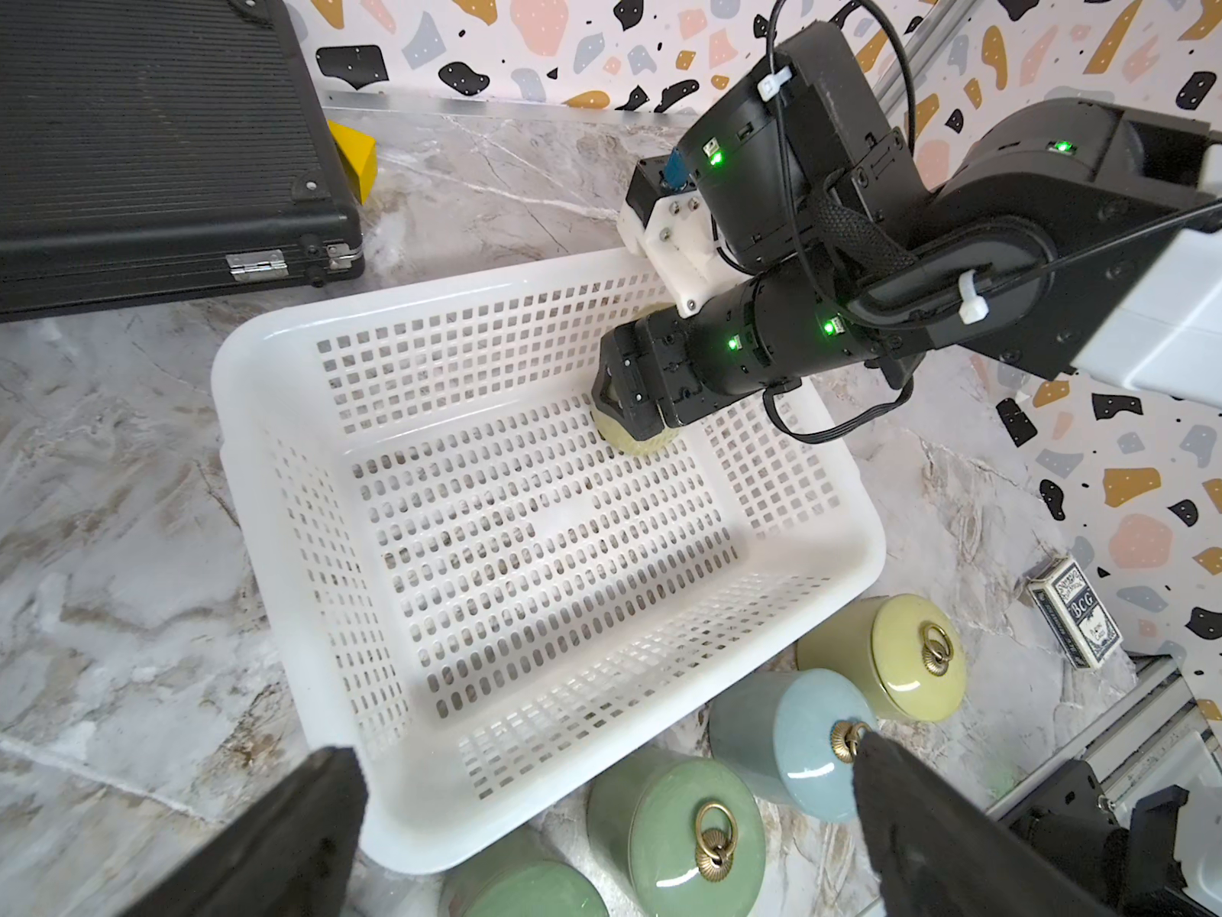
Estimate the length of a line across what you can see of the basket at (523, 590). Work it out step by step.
Real span ≈ 26.3 cm
Edge pixels: (420, 284), (649, 738)
Span in the image = √((649 - 420)² + (738 - 284)²) = 508 px
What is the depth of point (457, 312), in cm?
30.4
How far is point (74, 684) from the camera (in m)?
0.273
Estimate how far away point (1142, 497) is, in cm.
56.0
